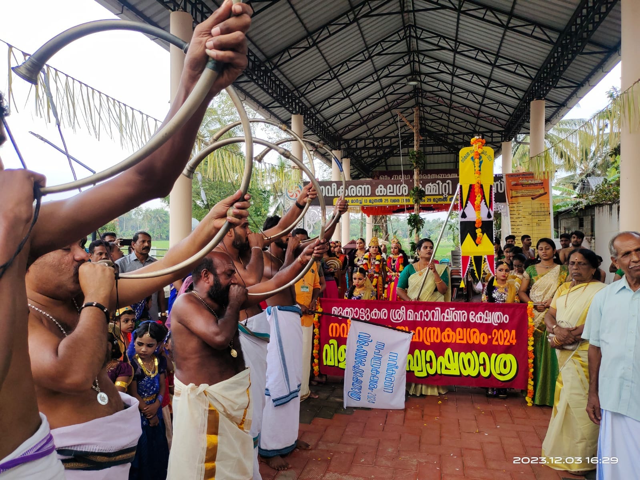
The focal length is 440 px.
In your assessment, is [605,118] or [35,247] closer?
[35,247]

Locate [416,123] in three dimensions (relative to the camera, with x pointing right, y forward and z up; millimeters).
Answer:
(3109, 14266, 3763)

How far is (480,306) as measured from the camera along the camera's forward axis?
5.03 meters

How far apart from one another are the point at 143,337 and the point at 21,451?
2.32 meters

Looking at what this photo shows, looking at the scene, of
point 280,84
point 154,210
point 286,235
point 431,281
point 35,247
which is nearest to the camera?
point 35,247

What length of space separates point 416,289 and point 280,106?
1143 cm

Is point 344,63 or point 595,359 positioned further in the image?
point 344,63

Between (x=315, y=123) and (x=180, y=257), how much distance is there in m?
16.7

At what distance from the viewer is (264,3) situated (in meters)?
9.95

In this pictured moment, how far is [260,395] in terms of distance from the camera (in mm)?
3254

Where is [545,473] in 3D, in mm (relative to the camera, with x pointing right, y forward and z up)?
(1743, 3410, -1807)

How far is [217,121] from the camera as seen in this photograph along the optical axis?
2639 centimetres

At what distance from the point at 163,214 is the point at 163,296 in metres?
40.5

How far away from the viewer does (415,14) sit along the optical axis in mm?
14148

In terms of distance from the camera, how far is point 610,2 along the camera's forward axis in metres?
8.76

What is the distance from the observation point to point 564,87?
13500 mm

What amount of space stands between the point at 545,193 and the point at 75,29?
525 inches

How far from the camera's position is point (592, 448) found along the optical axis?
338cm

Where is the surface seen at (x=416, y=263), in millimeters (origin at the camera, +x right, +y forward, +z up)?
(1350, 6145, -332)

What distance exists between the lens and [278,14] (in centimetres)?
1075

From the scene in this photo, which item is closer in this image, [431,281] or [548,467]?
[548,467]

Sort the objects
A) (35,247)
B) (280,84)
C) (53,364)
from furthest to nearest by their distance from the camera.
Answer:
(280,84), (53,364), (35,247)

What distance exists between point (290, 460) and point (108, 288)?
2.84 meters
